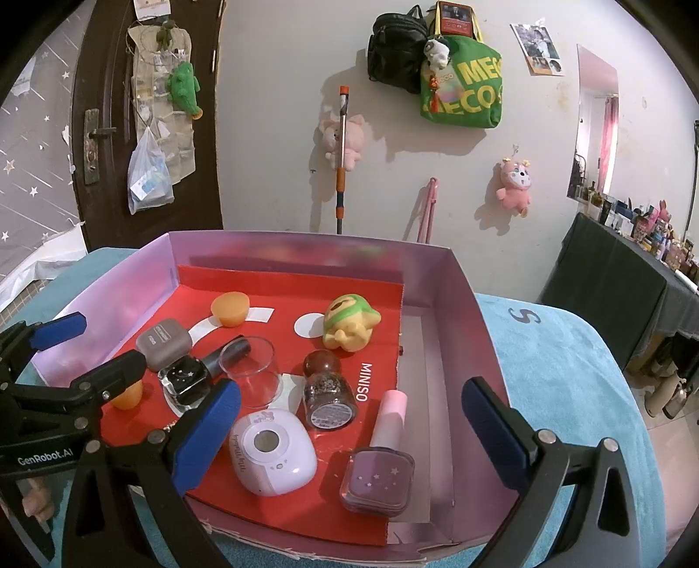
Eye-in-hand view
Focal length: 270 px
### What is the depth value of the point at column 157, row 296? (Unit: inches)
9.7 inches

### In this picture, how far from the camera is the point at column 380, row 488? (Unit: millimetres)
106 millimetres

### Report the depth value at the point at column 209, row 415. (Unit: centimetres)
7.9 centimetres

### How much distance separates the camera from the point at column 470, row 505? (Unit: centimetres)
9.3 centimetres

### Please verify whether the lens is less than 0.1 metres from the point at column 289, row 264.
no

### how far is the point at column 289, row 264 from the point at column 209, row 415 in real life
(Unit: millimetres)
190 millimetres

